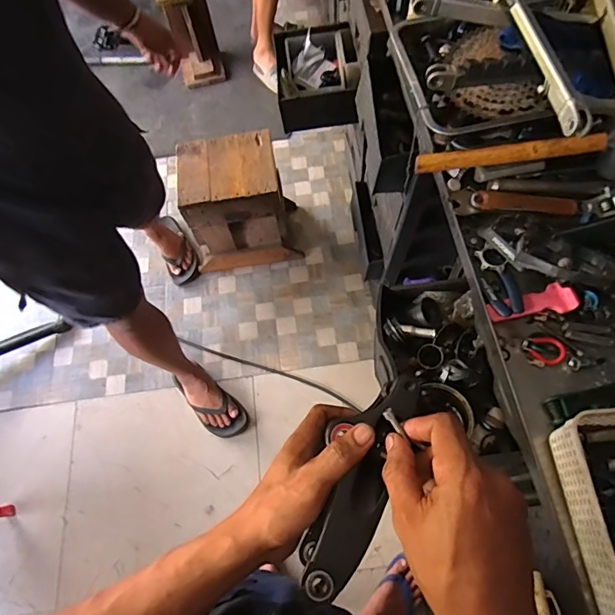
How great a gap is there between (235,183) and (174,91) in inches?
40.02

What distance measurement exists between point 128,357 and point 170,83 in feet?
4.249

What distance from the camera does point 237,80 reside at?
2.081 metres

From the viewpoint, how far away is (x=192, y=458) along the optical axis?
4.655 ft

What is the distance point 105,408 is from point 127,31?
1.111m

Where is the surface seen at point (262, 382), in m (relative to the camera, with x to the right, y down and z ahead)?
(-0.150, 0.248, 1.487)

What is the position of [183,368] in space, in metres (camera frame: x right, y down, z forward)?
(-0.375, 0.185, 1.352)

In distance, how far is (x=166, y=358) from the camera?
50.28 inches

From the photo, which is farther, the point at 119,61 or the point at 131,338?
the point at 119,61

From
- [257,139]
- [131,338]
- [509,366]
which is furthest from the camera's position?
[257,139]

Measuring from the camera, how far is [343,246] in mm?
1699

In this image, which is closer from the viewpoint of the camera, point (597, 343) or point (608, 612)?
point (608, 612)

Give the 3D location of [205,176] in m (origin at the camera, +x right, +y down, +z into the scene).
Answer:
(-0.308, -0.396, 1.357)

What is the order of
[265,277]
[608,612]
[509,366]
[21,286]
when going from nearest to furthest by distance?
[608,612]
[509,366]
[21,286]
[265,277]

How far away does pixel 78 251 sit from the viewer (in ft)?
2.775

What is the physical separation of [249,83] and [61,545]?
1963mm

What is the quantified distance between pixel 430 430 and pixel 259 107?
6.929 ft

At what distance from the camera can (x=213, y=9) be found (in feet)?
7.595

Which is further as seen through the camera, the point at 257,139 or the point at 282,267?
the point at 282,267

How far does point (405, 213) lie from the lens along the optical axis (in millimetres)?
1070

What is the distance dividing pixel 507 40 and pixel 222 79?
68.13 inches

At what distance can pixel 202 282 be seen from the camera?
5.457 feet

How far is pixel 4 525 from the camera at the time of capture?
1354mm
